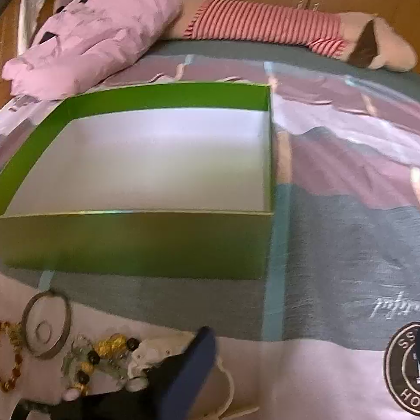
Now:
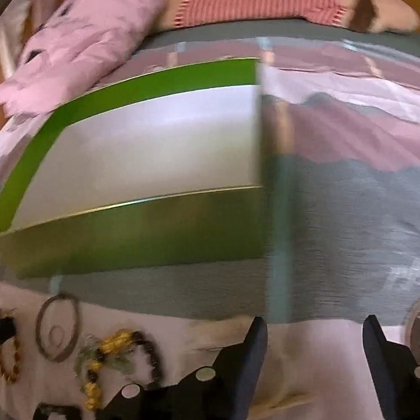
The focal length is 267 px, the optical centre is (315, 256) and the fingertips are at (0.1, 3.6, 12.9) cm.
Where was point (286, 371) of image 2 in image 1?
[275, 384]
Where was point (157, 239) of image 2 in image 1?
[161, 251]
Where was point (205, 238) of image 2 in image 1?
[209, 256]
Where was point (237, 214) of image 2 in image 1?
[242, 237]
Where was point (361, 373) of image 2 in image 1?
[344, 391]
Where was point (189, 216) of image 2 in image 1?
[193, 233]
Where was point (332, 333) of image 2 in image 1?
[319, 353]
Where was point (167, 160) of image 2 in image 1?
[170, 174]
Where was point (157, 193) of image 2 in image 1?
[161, 206]
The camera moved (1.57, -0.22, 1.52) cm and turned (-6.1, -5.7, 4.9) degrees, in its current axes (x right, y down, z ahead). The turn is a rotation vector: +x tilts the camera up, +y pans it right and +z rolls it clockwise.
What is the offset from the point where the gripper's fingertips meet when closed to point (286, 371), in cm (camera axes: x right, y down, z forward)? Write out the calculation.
In image 1: (275, 384)
Lens distortion: noticeable, but triangulation still works here
Corrected for the turn = (275, 384) rotated by (6.1, 5.7, -4.9) degrees = (312, 351)
Parallax in x = 312 - 286 = 26 px
Pixels from centre = 312 - 315 = -3 px
Depth = (focal length * move right - pixels from centre * move ahead) / parallax = (267 * 1.57 - (-3) * 1.52) / 26 = (419.19 - (-4.56)) / 26 = 423.75 / 26 = 16.3 cm
Right of the camera: about -1.9 cm
Down from the camera: about 7.5 cm
From the fingertips = (right, down, depth) - fingertips = (-1.9, 7.5, 16.3) - (0.1, 3.6, 12.9) = (-2.0, 3.9, 3.4) cm
Between the fingers? no
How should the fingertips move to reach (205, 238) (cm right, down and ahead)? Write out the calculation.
In image 1: (209, 256)
Lens distortion: small
Corrected for the turn = (209, 256) rotated by (6.1, 5.7, -4.9) degrees = (237, 236)
Parallax in x = 237 - 205 = 32 px
Pixels from centre = 237 - 315 = -78 px
Depth = (focal length * move right - pixels from centre * move ahead) / parallax = (267 * 1.57 - (-78) * 1.52) / 32 = (419.19 - (-118.56)) / 32 = 537.75 / 32 = 16.8 cm
Right of the camera: about -7.4 cm
Down from the camera: about -1.2 cm
From the fingertips = (right, down, depth) - fingertips = (-7.4, -1.2, 16.8) - (0.1, 3.6, 12.9) = (-7.5, -4.8, 3.9) cm
Between the fingers? no
